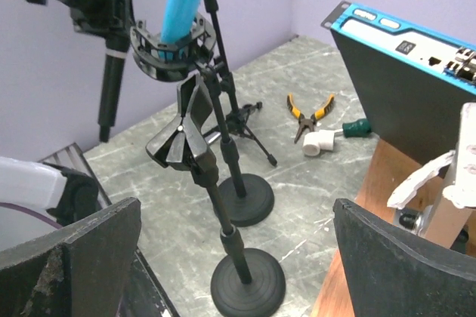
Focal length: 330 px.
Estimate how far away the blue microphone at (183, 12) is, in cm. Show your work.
Real span ~ 3.2 cm
Edge pixels: (166, 9), (195, 15)
Span in the image = sqrt((195 - 166)**2 + (15 - 9)**2) = 30 px
Depth = focal length * real span / span in the image = 330 * 3.2 / 30 = 35.2 cm
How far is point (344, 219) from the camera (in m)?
0.130
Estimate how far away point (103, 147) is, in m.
0.761
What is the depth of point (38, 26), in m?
0.617
